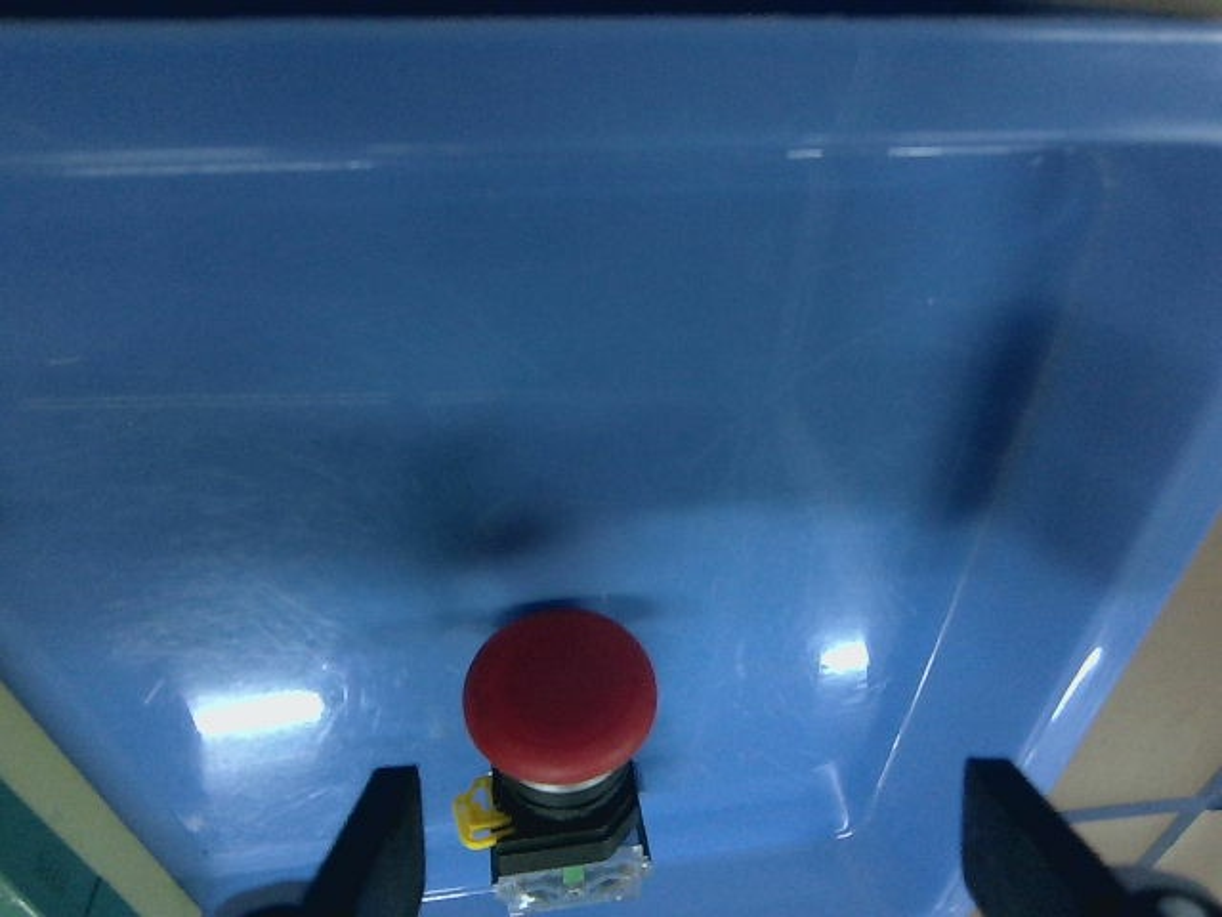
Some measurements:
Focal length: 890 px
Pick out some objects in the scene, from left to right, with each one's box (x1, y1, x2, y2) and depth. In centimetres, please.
1. blue plastic bin: [0, 19, 1222, 917], 16.6 cm
2. red push button: [464, 609, 657, 785], 17.3 cm

